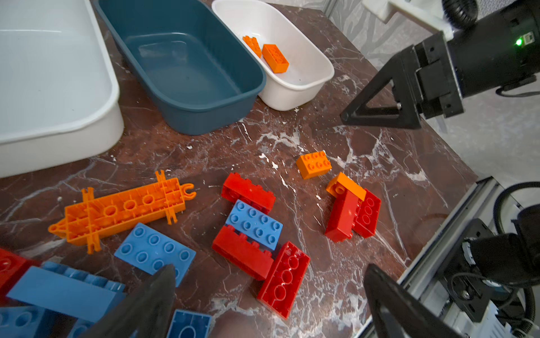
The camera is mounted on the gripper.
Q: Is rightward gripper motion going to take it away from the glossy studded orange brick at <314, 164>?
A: No
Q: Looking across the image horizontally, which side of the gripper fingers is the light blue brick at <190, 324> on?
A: Left
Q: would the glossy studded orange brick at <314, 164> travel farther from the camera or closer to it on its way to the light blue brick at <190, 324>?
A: Closer
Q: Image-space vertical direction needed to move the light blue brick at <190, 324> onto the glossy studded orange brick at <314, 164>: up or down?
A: Up
